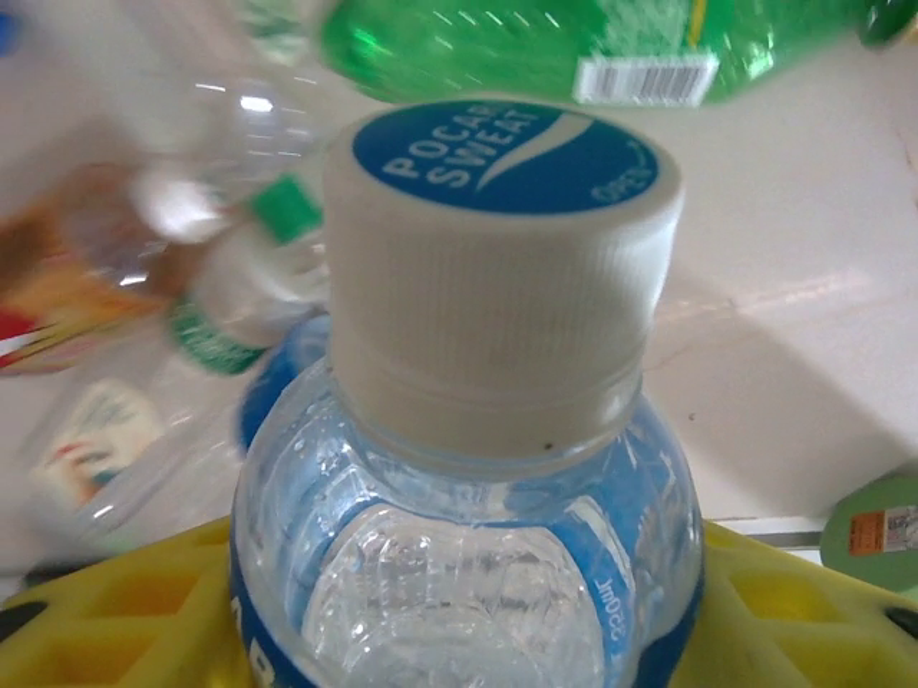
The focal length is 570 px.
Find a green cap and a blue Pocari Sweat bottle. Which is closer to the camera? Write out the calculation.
Green cap: pixel (284, 208), depth ≈ 17.9 cm
Blue Pocari Sweat bottle: pixel (466, 508), depth ≈ 5.5 cm
Compare the depths: 5.5 < 17.9
Closer: blue Pocari Sweat bottle
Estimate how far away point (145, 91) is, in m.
0.221
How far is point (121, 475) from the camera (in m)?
0.232
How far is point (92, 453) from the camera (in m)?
0.228
